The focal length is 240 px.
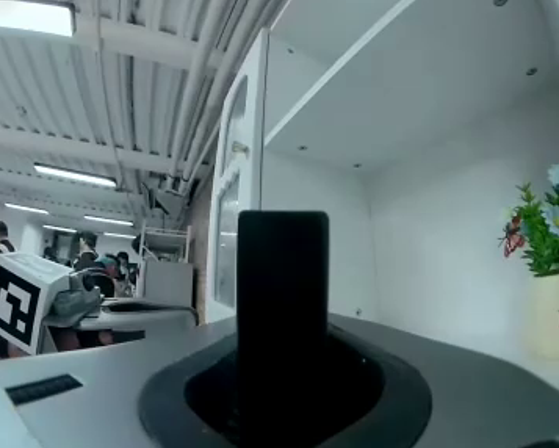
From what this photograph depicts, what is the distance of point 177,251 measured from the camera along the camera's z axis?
3405 mm

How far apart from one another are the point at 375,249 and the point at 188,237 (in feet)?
10.152

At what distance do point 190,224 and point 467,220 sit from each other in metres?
3.544

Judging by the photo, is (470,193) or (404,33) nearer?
(404,33)

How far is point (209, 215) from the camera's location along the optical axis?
93.98 inches

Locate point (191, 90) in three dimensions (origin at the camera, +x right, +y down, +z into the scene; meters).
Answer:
(-0.609, -0.893, 1.411)

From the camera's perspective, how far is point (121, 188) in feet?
10.686

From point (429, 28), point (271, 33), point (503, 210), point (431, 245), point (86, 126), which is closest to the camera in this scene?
point (429, 28)

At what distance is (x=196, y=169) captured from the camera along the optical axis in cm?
257.3

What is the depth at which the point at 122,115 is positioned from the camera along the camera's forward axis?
2.143 m

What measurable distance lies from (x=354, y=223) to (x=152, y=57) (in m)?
1.758

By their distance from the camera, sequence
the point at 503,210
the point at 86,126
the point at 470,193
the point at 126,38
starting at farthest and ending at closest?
the point at 86,126 > the point at 126,38 > the point at 470,193 > the point at 503,210

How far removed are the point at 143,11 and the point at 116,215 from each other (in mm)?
3149

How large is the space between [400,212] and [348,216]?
0.093 meters

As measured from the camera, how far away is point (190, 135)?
210.7 cm

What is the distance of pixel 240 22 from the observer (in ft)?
3.066

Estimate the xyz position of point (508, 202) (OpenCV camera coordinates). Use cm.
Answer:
(29.9, -2.0, 23.3)

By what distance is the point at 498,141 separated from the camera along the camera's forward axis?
241mm

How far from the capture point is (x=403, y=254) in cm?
37.5

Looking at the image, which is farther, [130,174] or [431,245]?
[130,174]

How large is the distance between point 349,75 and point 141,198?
3977 mm

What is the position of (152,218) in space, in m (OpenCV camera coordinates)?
(-2.075, -0.058, 3.664)

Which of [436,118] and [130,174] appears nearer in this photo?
[436,118]
